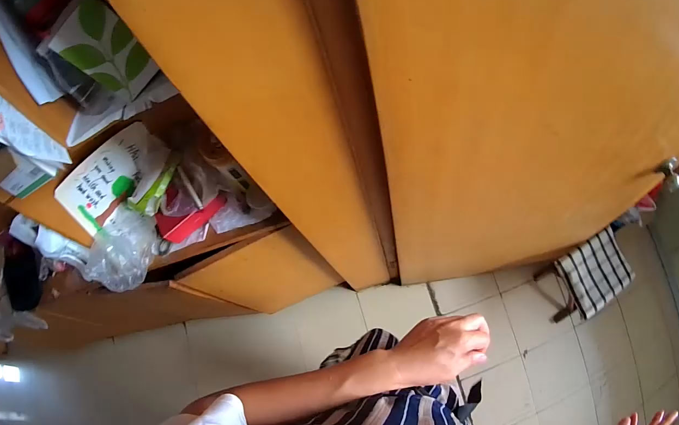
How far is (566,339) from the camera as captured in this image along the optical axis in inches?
45.16

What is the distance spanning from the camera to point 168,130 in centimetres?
86.8

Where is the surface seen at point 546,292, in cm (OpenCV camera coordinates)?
(92.0, 35.8, 125.7)

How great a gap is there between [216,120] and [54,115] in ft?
1.175

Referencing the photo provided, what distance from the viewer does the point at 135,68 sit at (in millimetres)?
402

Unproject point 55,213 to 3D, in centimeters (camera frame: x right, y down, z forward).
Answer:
(-75.2, 0.6, 64.9)

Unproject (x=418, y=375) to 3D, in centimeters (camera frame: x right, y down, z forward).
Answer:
(8.7, 17.8, 32.9)

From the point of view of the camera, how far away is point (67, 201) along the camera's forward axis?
678 mm

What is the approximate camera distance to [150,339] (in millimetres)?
1487

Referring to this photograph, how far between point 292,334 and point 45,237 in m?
0.997

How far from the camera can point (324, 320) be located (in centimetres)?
129.3

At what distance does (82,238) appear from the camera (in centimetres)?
74.8

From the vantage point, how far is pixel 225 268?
0.866m

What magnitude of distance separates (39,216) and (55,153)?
0.351 meters

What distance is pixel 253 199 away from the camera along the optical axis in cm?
75.0
